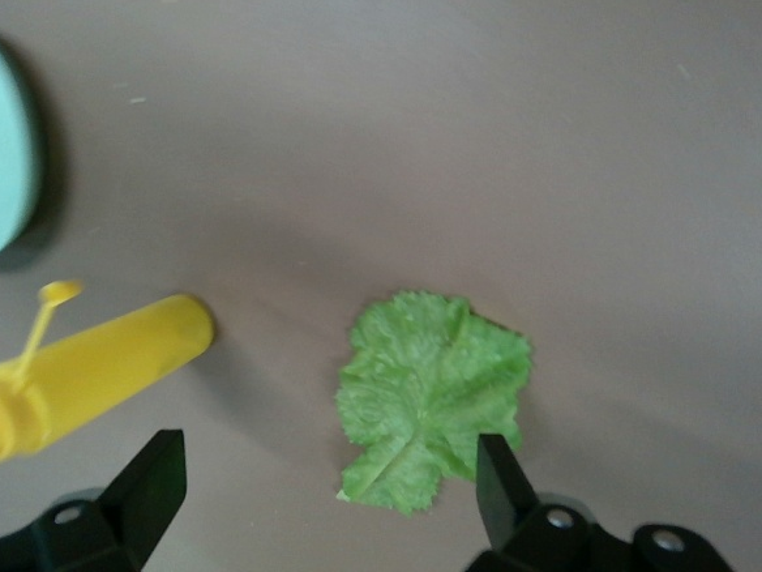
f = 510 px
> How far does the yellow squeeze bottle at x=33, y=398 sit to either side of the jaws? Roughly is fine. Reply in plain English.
Best guess: 14 cm to the left.
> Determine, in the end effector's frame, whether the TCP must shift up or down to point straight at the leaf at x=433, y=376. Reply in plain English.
Shift down.
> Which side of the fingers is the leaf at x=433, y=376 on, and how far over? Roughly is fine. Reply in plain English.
About 5 cm to the right, I think.
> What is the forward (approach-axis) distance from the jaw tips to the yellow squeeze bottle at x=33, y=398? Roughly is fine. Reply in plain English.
6 cm.
